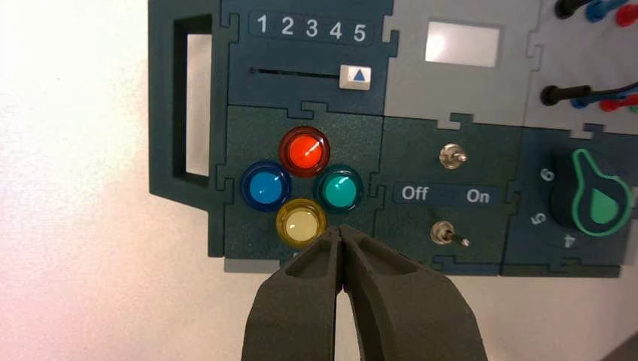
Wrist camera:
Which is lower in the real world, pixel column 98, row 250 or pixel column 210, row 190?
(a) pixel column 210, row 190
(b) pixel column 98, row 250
b
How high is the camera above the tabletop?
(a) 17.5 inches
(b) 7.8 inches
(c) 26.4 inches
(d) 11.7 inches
d
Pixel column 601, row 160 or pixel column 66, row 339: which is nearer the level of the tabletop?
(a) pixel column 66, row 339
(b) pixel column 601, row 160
a
